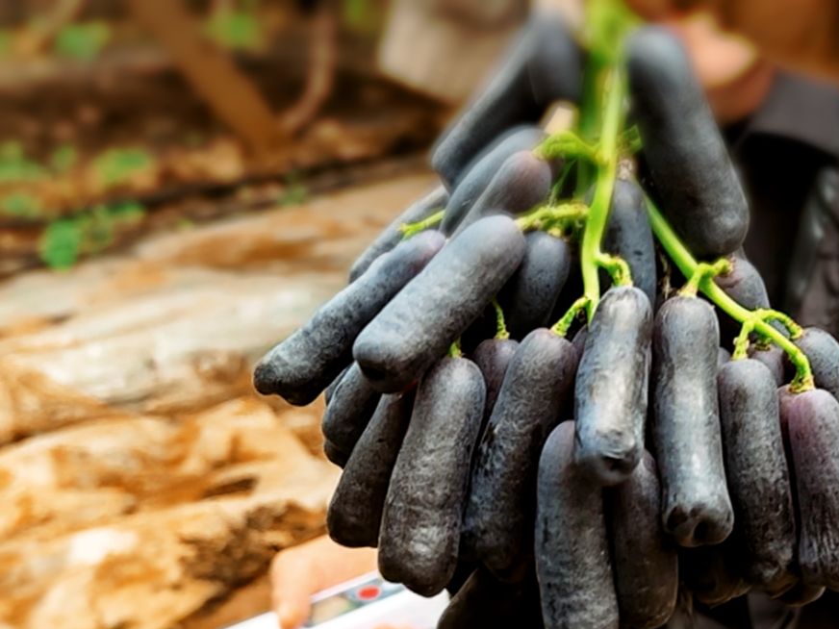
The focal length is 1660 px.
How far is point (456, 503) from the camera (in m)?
0.327
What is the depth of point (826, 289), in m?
0.473
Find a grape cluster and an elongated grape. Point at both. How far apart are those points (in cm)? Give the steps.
Grape cluster: at (584, 414), depth ~ 30.7 cm
Elongated grape: at (514, 452), depth ~ 32.5 cm
Gap across the image ~ 1.5 cm
Depth gap = 32.5 - 30.7 = 1.8 cm
Distance = sqrt(gap across the image**2 + depth gap**2) = sqrt(1.5**2 + 1.8**2) = 2.3 cm
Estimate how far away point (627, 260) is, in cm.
32.9
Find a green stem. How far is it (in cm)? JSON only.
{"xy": [604, 176], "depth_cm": 32.5}
